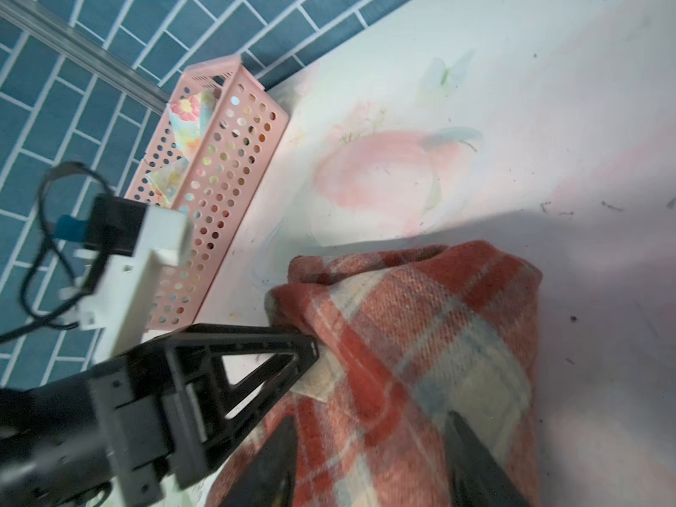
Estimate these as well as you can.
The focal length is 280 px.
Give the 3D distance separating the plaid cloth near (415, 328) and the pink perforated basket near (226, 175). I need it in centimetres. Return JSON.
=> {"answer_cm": 31.8}
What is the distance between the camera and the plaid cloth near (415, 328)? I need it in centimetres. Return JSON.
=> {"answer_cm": 13.7}
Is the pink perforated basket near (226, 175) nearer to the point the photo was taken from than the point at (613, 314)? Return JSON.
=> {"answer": false}
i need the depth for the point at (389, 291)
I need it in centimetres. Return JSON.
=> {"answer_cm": 15.3}
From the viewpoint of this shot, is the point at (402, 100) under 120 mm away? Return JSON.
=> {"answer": false}
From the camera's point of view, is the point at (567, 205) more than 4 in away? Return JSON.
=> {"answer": true}
